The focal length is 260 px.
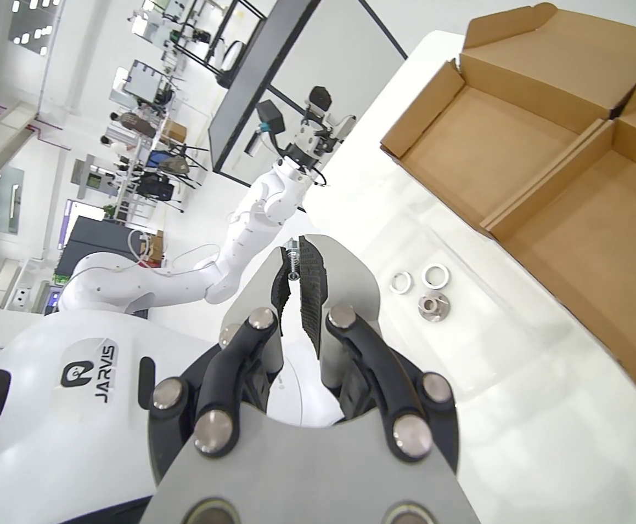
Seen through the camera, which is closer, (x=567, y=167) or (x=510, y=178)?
(x=567, y=167)

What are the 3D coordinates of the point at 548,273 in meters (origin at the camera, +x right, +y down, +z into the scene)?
(0.338, 0.017, 0.376)

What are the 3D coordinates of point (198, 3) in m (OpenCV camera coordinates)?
(-1.757, -3.789, 3.514)

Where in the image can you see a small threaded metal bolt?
[292, 249]

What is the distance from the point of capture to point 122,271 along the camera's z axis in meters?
0.487

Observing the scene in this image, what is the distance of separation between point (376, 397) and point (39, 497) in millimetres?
375

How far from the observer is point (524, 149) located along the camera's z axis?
0.432 meters

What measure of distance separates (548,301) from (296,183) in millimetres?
484

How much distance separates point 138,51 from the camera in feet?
13.808

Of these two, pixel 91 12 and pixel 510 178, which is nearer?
pixel 510 178

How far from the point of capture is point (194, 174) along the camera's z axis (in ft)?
13.056

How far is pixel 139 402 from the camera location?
1.013ft

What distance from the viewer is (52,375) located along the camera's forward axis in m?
0.282

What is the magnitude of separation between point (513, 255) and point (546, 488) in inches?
12.69

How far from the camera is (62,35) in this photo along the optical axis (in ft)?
11.926

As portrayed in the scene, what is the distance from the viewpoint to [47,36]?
11.689ft

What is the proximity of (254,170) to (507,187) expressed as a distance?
820 mm

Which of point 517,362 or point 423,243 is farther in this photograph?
point 423,243
